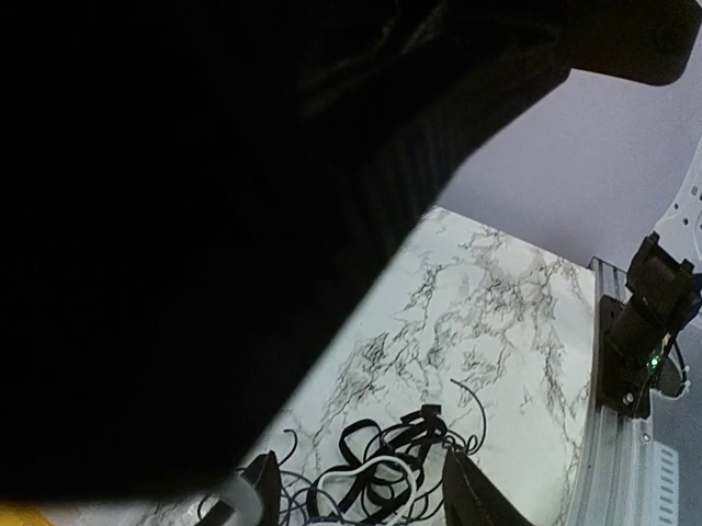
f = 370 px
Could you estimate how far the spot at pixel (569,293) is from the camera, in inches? Estimated at 17.2 in.
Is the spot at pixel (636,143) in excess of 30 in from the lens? Nope
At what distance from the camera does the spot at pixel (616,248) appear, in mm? Depth: 509 mm.
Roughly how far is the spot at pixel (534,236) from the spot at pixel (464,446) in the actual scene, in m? I'd say 0.435 m.
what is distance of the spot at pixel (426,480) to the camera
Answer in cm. Close to 23.4 cm.
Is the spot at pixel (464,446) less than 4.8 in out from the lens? Nope
